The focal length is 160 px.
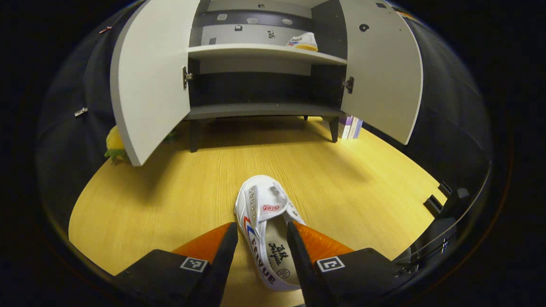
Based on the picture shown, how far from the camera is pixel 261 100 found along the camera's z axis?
0.488 metres

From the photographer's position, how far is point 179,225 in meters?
0.205

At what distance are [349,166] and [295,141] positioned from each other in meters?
0.203

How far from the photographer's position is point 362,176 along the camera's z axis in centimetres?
36.4

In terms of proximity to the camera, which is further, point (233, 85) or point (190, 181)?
point (233, 85)

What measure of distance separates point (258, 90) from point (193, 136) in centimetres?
34.8

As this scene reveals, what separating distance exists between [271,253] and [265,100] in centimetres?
47.8

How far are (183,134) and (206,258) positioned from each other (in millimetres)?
561

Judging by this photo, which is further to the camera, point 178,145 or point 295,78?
point 295,78

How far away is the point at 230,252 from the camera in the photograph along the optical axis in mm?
100

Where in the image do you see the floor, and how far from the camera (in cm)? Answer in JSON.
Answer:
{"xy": [211, 196], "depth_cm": 28.0}

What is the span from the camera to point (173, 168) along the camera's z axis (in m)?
0.341

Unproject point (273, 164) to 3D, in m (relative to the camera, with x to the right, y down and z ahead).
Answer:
(0.001, 0.032, 0.393)

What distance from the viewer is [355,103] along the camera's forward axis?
37.7 cm

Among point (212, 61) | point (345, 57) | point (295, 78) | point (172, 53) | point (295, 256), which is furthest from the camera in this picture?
point (295, 78)

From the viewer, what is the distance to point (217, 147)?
45.0 centimetres

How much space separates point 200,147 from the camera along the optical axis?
44.3 cm

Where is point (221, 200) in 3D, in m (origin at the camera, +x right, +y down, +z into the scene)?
(-0.101, 0.106, 0.275)
